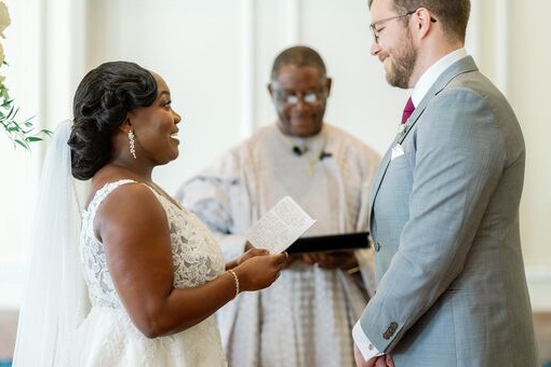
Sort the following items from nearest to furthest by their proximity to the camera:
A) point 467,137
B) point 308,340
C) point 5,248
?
point 467,137
point 308,340
point 5,248

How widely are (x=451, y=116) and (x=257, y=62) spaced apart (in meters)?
3.82

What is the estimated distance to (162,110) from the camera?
8.36ft

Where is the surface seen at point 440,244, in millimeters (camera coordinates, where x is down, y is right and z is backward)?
(158, 425, -2268)

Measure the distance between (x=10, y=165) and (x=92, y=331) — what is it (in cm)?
362

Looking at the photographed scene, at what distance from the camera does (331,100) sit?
19.7 ft

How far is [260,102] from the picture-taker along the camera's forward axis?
6.02 metres

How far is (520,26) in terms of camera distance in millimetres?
5940

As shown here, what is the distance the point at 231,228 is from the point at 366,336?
1.42 m

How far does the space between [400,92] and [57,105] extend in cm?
229

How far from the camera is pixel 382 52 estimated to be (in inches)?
102

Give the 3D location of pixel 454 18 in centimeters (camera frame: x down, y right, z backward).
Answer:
(-47, 51, -248)

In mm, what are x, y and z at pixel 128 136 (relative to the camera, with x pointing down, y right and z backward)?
(-134, -420, -2514)

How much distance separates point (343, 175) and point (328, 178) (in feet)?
0.20

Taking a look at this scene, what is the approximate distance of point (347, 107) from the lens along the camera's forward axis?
6007 millimetres

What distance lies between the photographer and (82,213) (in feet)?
8.61

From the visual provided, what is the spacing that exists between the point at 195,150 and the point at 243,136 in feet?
1.13

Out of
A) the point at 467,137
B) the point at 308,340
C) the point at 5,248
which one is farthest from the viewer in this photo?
the point at 5,248

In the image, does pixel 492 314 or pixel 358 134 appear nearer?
pixel 492 314

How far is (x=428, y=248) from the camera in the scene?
89.8 inches

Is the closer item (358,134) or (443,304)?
(443,304)

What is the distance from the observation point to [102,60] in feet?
19.7
